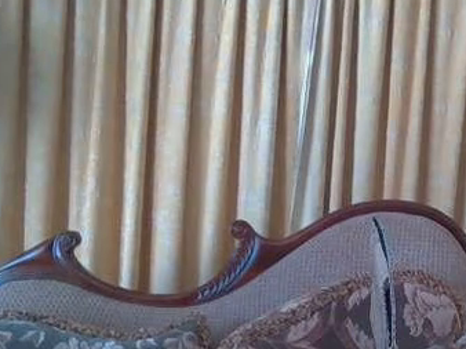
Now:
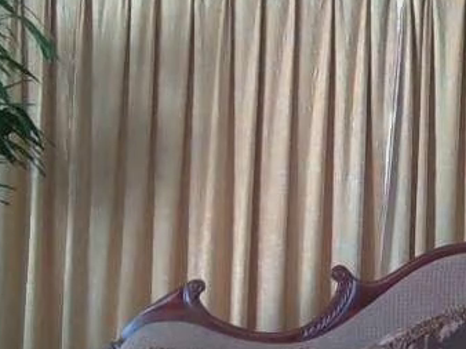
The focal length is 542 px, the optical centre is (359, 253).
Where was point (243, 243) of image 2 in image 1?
[134, 191]
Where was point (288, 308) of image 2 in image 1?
[187, 267]
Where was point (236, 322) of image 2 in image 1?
[125, 281]
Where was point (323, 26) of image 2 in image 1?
out of view
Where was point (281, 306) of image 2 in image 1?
[179, 265]
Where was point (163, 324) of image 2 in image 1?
[26, 283]
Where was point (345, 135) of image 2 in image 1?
[255, 74]
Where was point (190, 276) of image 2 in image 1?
[71, 226]
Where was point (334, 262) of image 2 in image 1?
[238, 217]
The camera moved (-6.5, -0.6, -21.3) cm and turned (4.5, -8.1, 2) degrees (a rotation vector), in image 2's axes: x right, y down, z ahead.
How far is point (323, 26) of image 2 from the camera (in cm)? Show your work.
In image 1: out of view, so can't triangulate
Depth by eye ~ 258.8 cm
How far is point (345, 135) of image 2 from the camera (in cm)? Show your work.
In image 1: (255, 74)
Lens distortion: small
Without the rotation = (255, 74) rotated by (-4.5, 8.1, -2) degrees = (329, 125)
Disparity in x = 329 - 345 = -16 px
Pixels from centre = 329 - 359 = -30 px
Depth = (focal length * move right - pixels from centre * move ahead) / disparity = (542 * (-6.5) - (-30) * (-21.3)) / (-16) = (-3523 - 639) / (-16) = -4162 / (-16) = 260.1 cm
